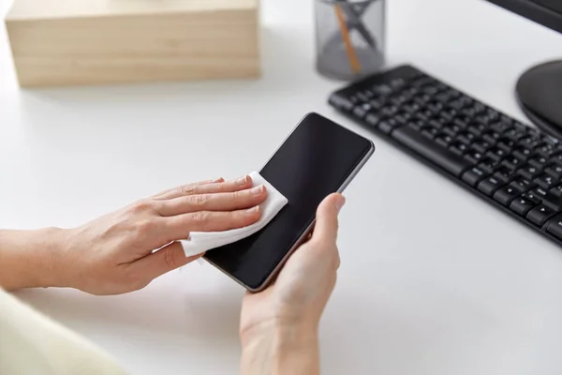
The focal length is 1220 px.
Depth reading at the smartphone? 1073 millimetres
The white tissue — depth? 1042 millimetres
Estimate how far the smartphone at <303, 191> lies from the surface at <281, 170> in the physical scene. 33 millimetres
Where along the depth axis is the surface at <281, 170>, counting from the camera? 1092 millimetres
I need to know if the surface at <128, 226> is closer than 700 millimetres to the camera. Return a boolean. false
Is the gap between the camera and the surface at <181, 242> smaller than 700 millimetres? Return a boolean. false
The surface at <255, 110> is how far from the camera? 1314 millimetres
